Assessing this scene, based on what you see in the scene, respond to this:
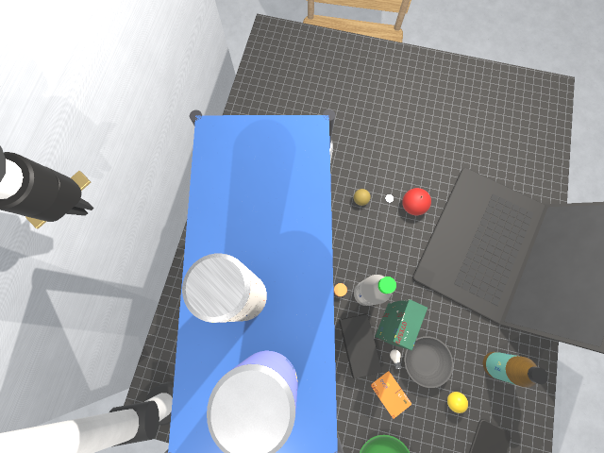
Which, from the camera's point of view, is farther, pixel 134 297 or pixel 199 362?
pixel 134 297

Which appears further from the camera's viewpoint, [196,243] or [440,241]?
[440,241]

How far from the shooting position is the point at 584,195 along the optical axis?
1822 millimetres

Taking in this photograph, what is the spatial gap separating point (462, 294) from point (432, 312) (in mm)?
84

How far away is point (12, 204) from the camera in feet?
1.369

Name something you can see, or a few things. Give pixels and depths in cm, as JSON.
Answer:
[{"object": "box", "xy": [401, 323], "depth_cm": 67.5}, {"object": "ball", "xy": [458, 402], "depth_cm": 76.4}, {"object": "card", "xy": [391, 394], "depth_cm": 80.6}, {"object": "bottle", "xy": [513, 369], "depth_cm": 70.9}]

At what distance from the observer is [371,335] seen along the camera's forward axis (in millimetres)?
803

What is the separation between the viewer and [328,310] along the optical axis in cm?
39.5

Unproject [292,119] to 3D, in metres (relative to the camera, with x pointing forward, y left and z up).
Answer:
(0.455, 0.013, 0.138)

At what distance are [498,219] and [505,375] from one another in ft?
1.227

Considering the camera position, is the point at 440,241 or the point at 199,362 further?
the point at 440,241

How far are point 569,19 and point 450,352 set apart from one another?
2.346m

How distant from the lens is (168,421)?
76.2 cm

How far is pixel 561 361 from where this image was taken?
162.0 cm

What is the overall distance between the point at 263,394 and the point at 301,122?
0.324m

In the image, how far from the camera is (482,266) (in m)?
0.866

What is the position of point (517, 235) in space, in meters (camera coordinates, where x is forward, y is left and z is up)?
(0.887, -0.542, -0.023)

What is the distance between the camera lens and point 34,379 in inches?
27.40
